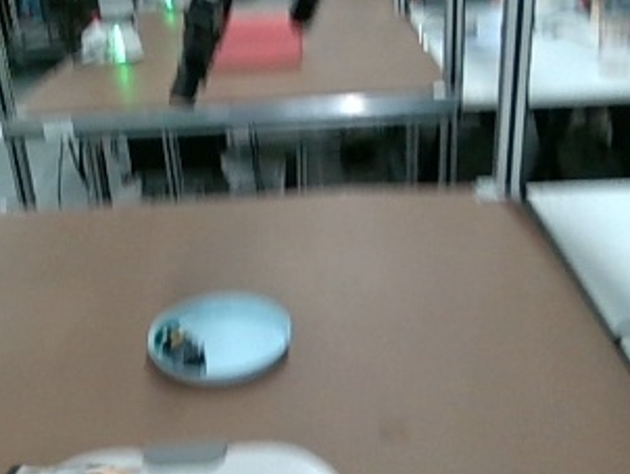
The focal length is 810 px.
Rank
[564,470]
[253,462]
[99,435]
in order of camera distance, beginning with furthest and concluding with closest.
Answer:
[99,435], [564,470], [253,462]

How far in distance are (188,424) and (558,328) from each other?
481mm

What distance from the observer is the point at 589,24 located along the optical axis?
282.5 cm

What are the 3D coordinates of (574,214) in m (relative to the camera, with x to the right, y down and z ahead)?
(0.426, -0.037, 1.376)

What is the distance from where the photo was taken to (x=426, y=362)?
0.982 metres

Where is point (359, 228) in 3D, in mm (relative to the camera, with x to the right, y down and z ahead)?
(71, -13, 1338)

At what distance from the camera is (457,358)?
0.986m

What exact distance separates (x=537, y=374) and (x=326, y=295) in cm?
31.2

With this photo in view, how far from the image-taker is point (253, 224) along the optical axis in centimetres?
136.3

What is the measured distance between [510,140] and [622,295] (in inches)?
16.65

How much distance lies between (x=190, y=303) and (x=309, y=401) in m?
0.249

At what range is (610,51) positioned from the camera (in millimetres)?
2492

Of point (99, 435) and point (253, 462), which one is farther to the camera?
point (99, 435)

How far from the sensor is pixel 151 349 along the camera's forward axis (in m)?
0.984

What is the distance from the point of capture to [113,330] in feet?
3.481

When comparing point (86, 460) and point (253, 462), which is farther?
point (86, 460)

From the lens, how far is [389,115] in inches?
79.52

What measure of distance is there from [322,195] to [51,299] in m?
0.535

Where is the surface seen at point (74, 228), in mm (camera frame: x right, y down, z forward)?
(-422, -15, 1382)

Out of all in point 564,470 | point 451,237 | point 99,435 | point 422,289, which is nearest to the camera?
point 564,470

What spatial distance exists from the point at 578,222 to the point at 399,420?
611 mm

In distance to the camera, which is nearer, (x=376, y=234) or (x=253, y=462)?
(x=253, y=462)

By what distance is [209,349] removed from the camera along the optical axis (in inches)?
39.29
